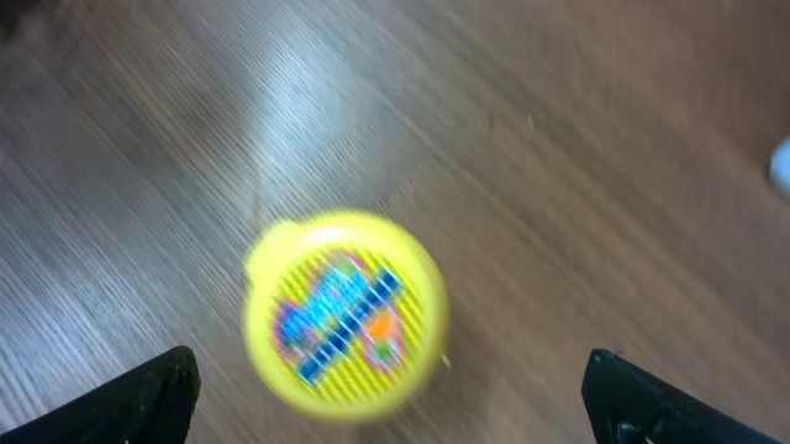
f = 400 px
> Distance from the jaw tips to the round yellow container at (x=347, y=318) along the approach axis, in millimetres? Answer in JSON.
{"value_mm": 8}
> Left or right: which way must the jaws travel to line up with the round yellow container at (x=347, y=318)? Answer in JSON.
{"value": "left"}
